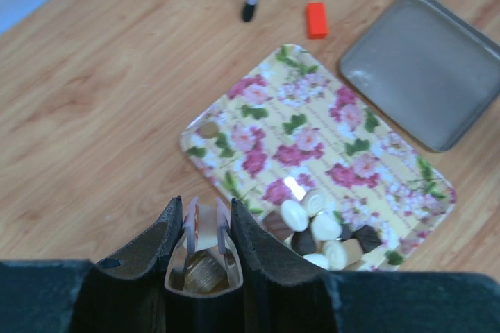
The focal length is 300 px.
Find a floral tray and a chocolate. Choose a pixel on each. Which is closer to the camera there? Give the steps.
Floral tray: pixel (302, 139), depth ≈ 39.0 cm
Chocolate: pixel (366, 235), depth ≈ 35.3 cm
Comparison: 35.3 < 39.0
Closer to the camera: chocolate
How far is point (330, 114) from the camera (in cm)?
39.8
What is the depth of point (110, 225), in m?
0.374
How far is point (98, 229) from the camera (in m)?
0.373
